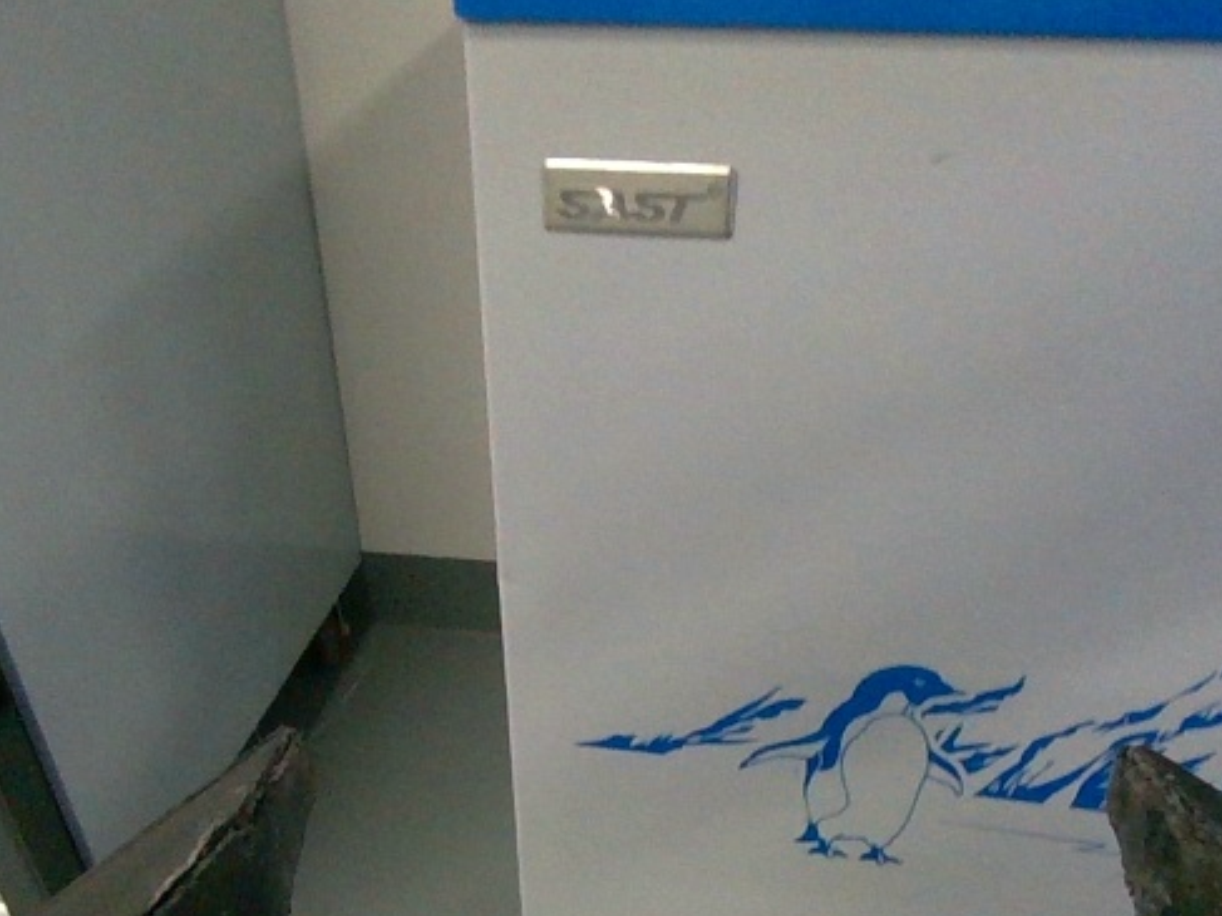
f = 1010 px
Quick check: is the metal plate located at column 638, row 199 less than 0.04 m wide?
yep
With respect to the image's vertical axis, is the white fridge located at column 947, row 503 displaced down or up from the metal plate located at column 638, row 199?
down
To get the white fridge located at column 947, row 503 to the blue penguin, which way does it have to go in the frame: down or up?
down
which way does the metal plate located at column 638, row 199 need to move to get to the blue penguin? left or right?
right
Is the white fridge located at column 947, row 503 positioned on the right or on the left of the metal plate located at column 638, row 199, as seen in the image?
right
